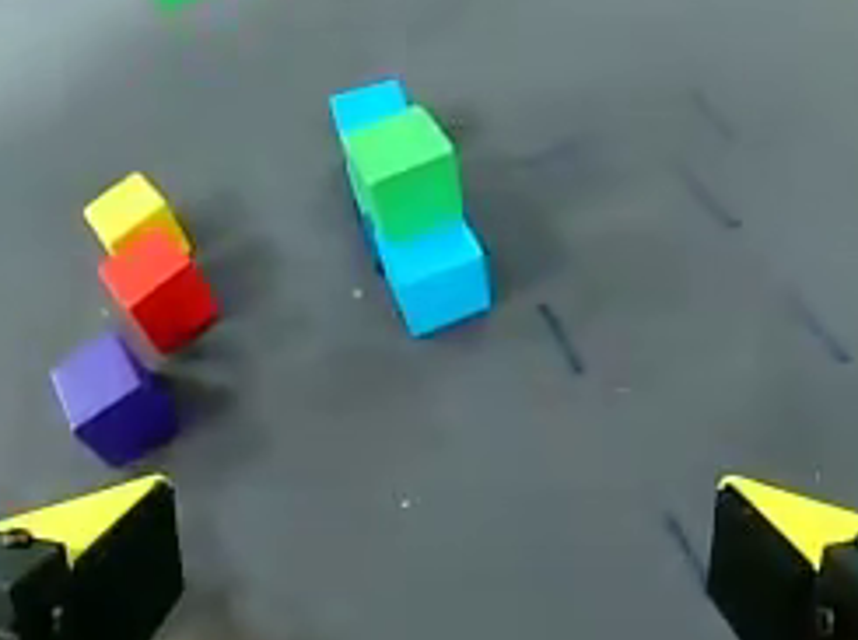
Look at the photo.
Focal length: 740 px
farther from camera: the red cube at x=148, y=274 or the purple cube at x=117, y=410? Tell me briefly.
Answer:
It would be the red cube.
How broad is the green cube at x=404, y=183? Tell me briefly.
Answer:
About 3.2 centimeters, judging by the image.
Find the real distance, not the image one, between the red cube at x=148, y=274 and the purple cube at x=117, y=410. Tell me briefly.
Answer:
approx 5.5 centimeters
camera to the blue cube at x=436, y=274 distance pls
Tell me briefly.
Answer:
That's 24.1 centimeters.
